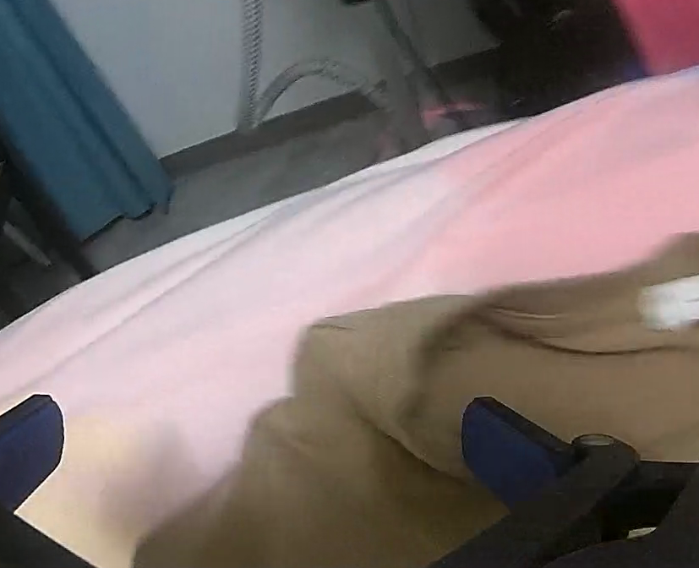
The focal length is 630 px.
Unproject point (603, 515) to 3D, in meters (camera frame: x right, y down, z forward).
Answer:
(0.039, 0.034, 0.084)

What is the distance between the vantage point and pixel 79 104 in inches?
54.43

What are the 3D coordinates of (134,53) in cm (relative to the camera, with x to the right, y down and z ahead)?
(-51.7, -56.5, 139.8)

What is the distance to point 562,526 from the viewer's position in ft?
0.249

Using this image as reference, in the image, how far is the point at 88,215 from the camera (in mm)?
1548

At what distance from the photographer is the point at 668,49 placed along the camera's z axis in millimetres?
637

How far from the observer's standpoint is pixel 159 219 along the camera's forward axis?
5.060 ft

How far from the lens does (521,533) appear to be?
7.5cm

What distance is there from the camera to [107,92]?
142.2 centimetres

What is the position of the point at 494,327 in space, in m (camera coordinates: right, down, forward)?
(0.040, 0.012, 0.169)

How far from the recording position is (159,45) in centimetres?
139.1

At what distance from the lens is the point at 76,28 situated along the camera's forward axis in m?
1.331
